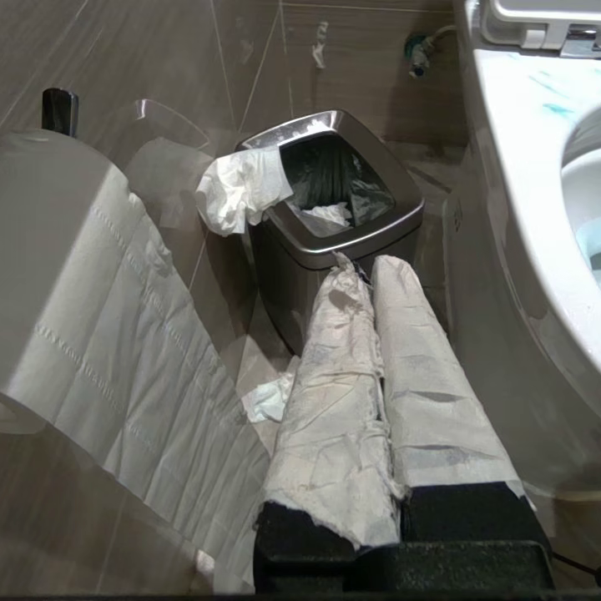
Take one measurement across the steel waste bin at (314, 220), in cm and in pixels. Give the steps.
Actual size ≈ 22.4 cm
Edge pixels: (252, 257), (405, 168)
Size in the image = √((405 - 252)² + (257 - 168)²) = 177 px
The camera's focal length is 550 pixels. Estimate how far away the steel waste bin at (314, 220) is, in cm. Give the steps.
Depth = focal length · actual size / size in the image = 550 · 22.4 / 177 = 69.6 cm
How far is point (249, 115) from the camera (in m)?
0.805
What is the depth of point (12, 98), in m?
0.295
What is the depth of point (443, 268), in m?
0.993
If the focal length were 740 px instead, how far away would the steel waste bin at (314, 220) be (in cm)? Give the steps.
Depth = focal length · actual size / size in the image = 740 · 22.4 / 177 = 93.6 cm
